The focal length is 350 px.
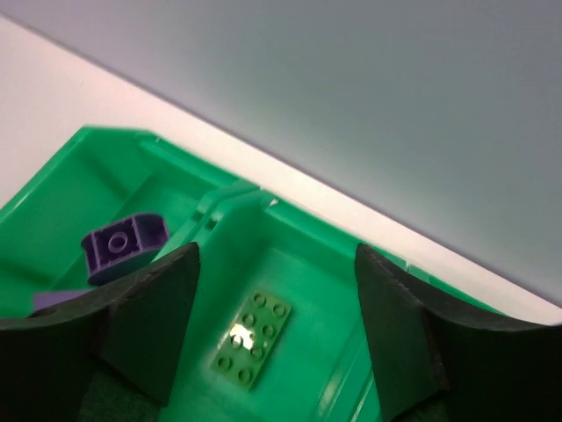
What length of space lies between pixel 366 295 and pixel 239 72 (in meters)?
0.194

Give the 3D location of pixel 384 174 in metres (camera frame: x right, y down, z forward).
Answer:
(0.071, -0.026, 0.254)

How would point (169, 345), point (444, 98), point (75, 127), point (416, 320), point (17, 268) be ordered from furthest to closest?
point (75, 127) > point (17, 268) > point (444, 98) > point (169, 345) > point (416, 320)

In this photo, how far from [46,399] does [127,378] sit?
0.026m

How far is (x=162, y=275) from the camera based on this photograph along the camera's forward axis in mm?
110

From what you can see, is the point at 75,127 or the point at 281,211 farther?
the point at 75,127

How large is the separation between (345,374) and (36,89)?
416 millimetres

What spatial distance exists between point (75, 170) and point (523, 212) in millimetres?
297

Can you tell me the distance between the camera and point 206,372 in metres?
0.240

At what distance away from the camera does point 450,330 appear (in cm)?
6.2

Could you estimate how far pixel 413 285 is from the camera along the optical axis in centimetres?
9.6

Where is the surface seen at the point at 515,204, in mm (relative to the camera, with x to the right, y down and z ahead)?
(136, -3, 205)

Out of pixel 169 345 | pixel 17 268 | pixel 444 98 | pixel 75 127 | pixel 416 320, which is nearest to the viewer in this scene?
pixel 416 320

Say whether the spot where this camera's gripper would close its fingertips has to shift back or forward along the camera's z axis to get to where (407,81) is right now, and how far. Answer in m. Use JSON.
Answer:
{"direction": "forward", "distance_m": 0.031}

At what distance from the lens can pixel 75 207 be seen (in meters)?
0.256

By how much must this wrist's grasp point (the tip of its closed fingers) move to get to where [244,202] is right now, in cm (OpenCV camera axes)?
(-2.3, -2.3, 7.6)

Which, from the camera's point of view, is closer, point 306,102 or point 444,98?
point 444,98

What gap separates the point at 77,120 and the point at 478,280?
15.61 inches

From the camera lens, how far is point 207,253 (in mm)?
206

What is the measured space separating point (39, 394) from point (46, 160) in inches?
13.24

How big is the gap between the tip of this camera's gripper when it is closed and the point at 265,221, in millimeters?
106

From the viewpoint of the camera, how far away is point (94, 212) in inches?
10.80

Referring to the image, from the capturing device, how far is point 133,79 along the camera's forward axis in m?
0.365

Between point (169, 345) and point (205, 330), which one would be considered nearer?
point (169, 345)

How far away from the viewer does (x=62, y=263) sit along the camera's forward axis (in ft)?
0.884

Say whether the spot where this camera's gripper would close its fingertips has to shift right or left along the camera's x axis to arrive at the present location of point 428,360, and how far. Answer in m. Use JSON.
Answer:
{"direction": "right", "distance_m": 0.035}

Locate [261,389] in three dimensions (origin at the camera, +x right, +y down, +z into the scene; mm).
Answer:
(-18, 123, 235)
